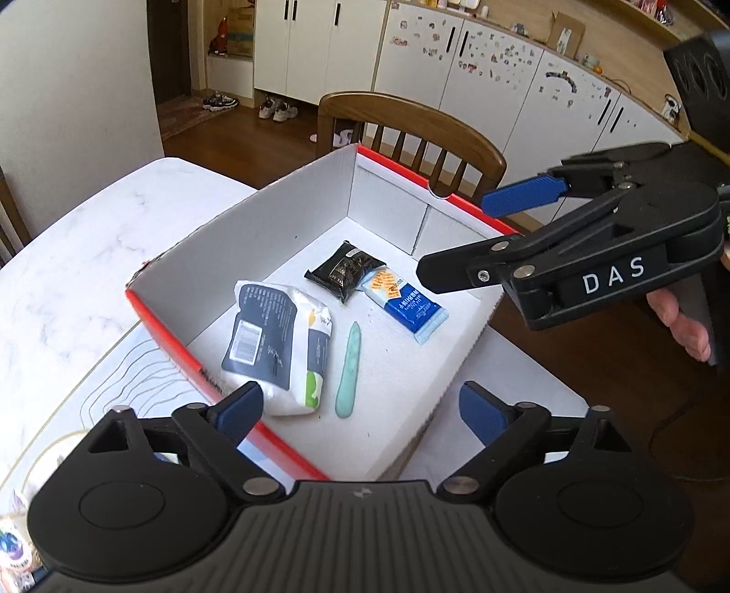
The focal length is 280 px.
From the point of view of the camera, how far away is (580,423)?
6.9 cm

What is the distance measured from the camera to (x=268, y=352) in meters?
0.222

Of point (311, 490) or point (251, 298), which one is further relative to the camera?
point (251, 298)

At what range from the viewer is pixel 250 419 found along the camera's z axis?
4.37 inches

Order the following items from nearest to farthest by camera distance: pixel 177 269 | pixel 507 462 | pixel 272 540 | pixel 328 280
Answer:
pixel 272 540
pixel 507 462
pixel 177 269
pixel 328 280

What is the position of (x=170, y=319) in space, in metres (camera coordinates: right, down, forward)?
(-0.171, 0.012, 0.215)

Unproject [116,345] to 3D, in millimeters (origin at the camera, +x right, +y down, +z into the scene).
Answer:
(-251, 40, 211)

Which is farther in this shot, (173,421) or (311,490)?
(173,421)

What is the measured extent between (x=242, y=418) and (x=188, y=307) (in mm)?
174

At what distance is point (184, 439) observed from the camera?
2.65 inches

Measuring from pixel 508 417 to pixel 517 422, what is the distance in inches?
0.51

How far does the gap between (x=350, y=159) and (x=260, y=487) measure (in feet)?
1.094

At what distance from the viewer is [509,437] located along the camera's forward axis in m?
0.068

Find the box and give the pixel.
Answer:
(273,219)

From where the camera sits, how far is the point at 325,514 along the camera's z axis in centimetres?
4.6

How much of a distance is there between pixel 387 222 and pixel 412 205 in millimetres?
45

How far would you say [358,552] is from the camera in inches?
1.43

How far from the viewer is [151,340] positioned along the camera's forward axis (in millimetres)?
224
